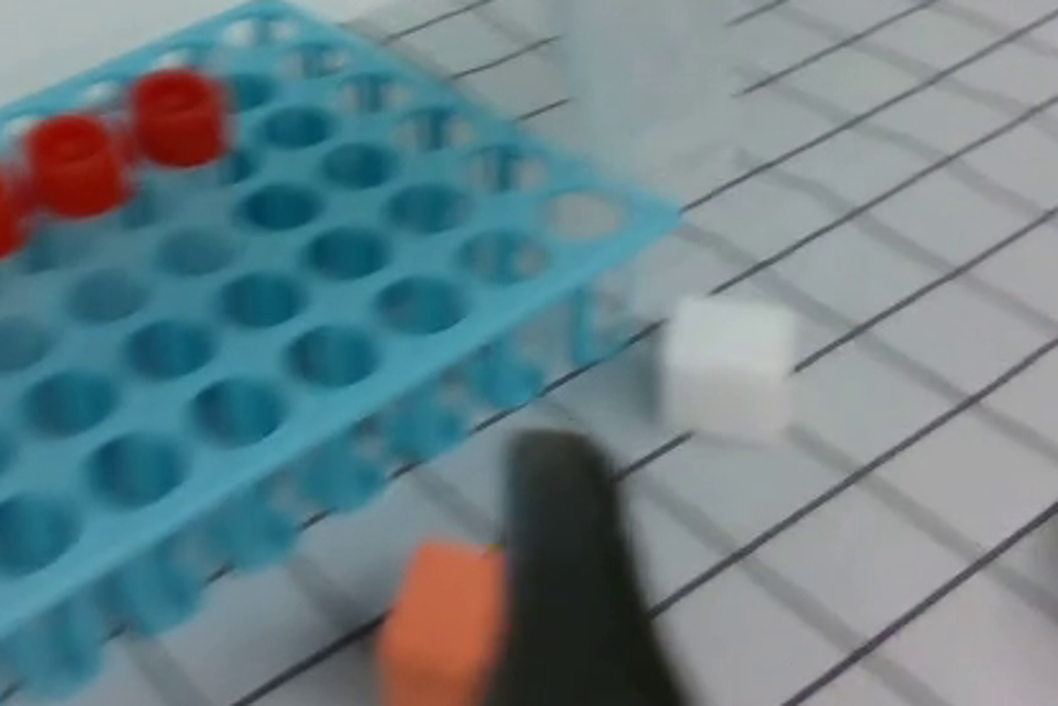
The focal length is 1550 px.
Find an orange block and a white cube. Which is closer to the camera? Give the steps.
Orange block: pixel (442, 630), depth: about 36.1 cm
White cube: pixel (730, 350), depth: about 44.8 cm
Comparison: 36.1 < 44.8
Answer: orange block
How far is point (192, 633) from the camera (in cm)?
40.9
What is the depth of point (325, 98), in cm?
53.4
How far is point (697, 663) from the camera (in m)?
0.391
